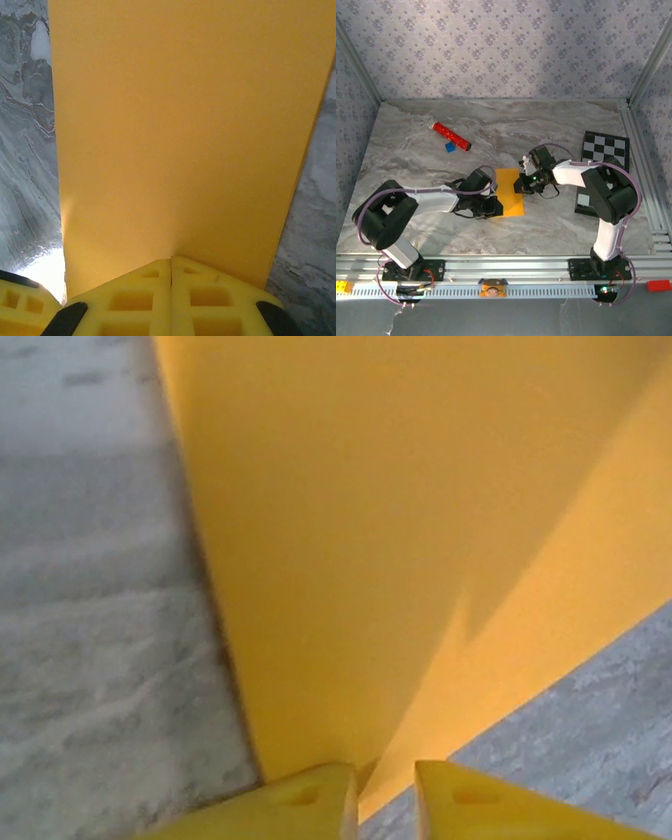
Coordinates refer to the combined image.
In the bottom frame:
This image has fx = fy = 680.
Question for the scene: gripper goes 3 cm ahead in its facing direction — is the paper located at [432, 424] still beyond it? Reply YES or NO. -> NO
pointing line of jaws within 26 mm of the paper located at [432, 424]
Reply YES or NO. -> NO
